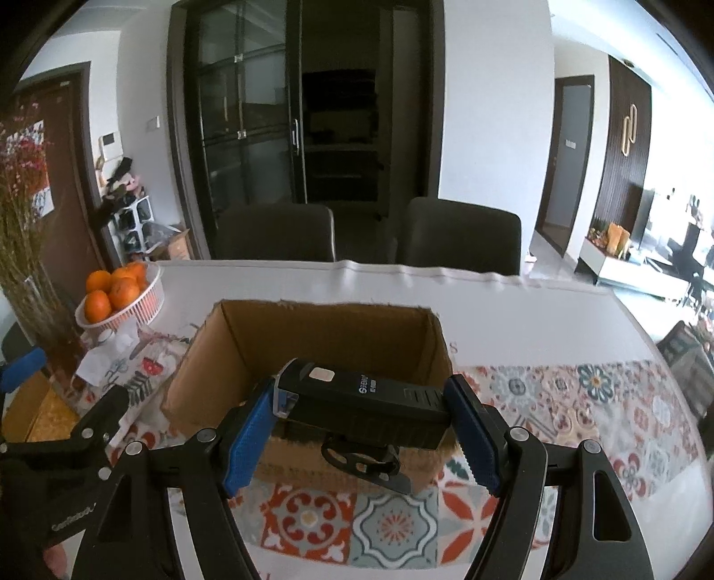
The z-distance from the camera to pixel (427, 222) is 0.762 m.
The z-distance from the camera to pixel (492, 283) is 0.587 m.
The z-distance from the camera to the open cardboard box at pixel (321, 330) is 0.291 m.
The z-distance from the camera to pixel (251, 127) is 1.231 m.
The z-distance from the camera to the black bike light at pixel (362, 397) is 0.105 m.
